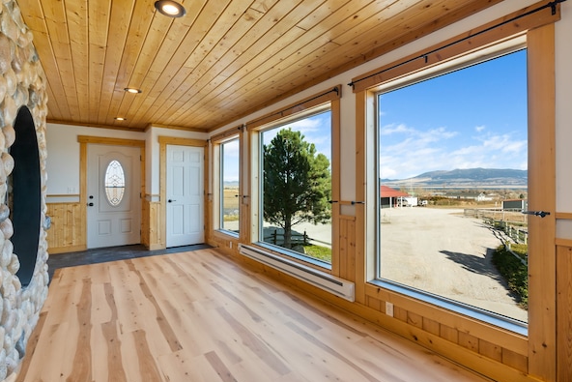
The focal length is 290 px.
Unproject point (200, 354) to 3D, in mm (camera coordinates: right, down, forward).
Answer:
(-605, 1158, 2052)

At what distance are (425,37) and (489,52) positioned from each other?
46cm

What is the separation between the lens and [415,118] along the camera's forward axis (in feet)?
8.03

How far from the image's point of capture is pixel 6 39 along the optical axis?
1632 mm

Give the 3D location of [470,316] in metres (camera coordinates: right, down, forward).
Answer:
(1.23, 0.84, 1.90)

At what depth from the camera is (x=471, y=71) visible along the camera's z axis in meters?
2.07

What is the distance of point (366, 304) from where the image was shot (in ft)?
8.42

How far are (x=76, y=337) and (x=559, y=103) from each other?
11.8ft

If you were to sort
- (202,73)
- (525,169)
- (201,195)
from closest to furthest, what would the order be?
(525,169) < (202,73) < (201,195)

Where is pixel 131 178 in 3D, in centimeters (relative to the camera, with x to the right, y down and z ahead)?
(-310, -25, 586)

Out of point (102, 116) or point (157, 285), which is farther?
point (102, 116)

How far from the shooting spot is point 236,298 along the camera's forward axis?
3068 mm

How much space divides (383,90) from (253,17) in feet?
4.20

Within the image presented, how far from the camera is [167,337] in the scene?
7.51 feet

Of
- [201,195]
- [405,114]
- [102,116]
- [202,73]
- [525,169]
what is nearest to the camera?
[525,169]

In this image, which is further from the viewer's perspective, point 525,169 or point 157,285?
point 157,285

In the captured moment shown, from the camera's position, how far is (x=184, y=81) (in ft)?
10.7

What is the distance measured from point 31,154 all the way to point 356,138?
287cm

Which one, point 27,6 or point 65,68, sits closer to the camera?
point 27,6

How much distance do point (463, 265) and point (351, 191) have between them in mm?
1086

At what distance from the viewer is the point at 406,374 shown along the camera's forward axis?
1814 millimetres

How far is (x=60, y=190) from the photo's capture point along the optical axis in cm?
517

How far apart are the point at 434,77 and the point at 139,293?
3580 millimetres
